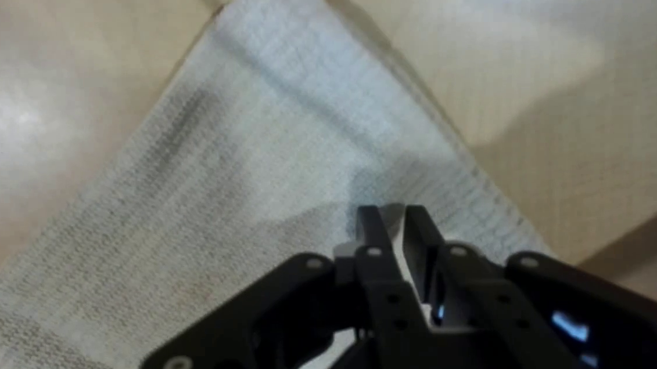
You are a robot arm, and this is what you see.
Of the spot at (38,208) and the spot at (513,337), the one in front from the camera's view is the spot at (513,337).
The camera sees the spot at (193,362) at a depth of 0.08 meters.
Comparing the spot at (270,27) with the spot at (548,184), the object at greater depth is the spot at (548,184).
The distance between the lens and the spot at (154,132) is 0.16 meters.
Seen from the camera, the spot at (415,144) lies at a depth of 0.18 meters.
